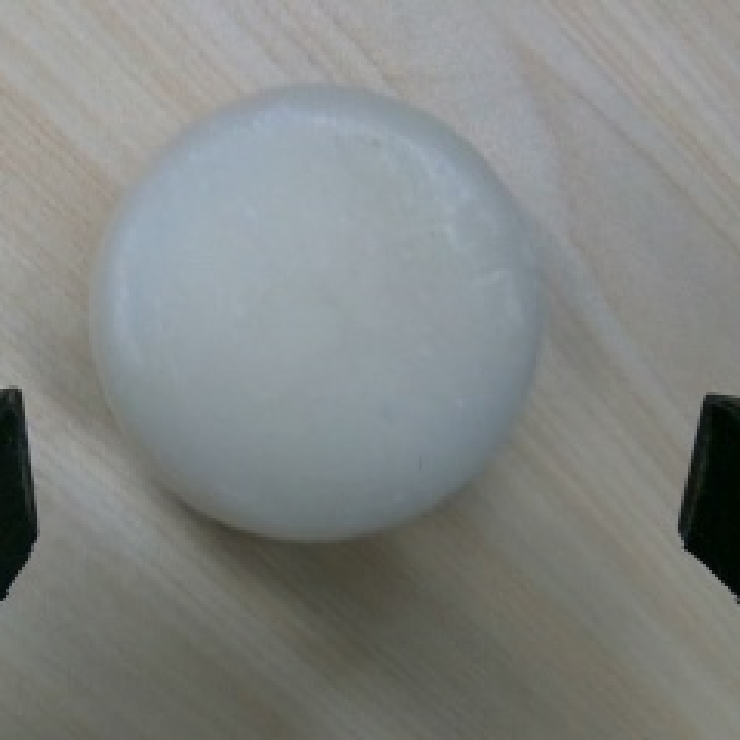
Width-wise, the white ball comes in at 64 mm.
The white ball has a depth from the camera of 91 mm.
